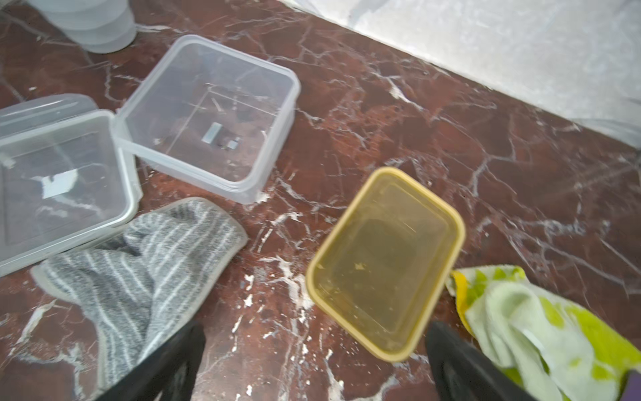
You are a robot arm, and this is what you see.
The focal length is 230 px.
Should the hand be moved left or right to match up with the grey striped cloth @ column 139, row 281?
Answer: left
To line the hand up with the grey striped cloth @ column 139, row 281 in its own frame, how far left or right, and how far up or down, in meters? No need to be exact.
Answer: left by 0.17 m, then down by 0.07 m
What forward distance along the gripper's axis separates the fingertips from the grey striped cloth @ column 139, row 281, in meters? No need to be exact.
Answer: ~0.10 m
